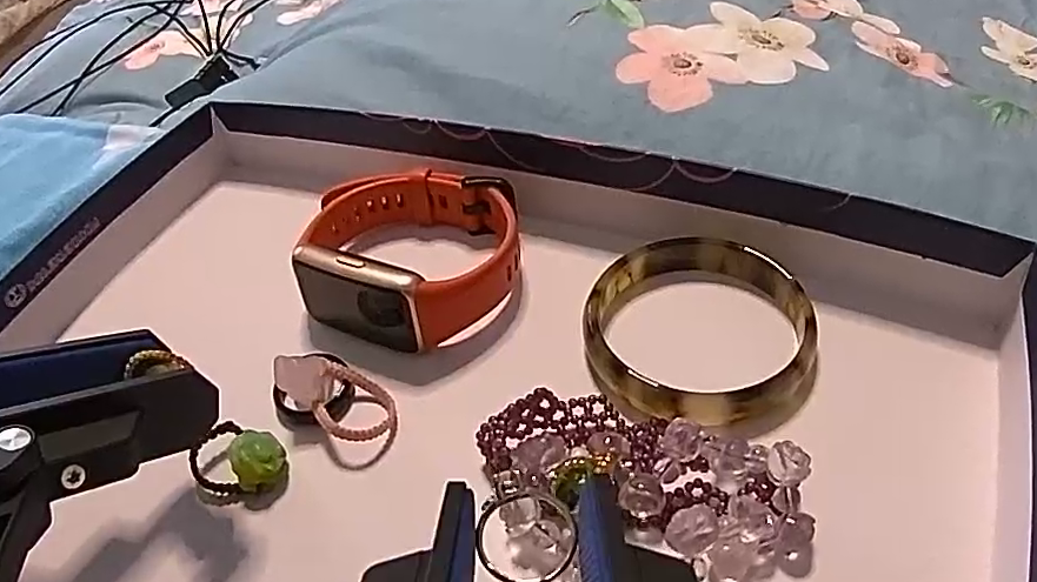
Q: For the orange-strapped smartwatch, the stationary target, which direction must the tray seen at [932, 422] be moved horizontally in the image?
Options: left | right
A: left
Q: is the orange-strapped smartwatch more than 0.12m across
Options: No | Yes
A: No
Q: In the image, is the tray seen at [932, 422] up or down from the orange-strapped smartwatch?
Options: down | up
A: down
